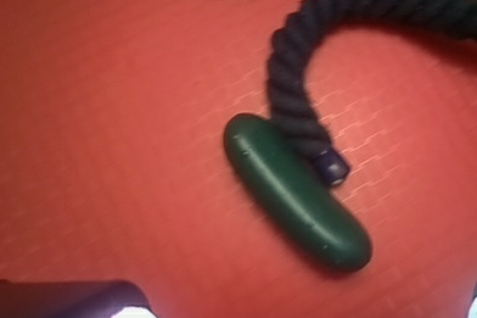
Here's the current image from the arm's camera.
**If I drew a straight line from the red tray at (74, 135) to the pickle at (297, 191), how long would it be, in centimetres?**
10.0 centimetres

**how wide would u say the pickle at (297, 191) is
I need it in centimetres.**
2.4 centimetres

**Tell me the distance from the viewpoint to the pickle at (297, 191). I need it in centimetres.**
15.1 centimetres

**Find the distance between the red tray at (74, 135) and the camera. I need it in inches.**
6.7 inches

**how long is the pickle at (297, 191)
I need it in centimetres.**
7.4 centimetres

